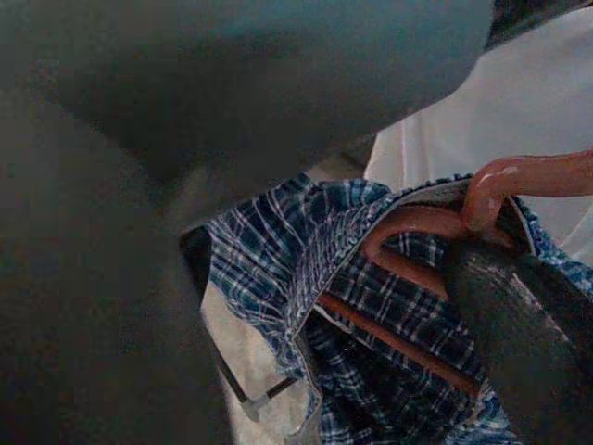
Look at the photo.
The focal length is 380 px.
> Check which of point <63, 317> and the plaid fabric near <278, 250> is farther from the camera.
The plaid fabric near <278, 250> sits farther back.
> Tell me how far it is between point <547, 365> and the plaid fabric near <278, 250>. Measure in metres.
My estimate is 0.103 m.
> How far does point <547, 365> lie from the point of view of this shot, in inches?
It's roughly 2.3 in from the lens.
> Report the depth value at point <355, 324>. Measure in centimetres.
Depth: 15.8 cm.
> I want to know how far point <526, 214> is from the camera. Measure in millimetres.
90 mm or so.
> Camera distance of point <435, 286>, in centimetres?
Its depth is about 9.8 cm.
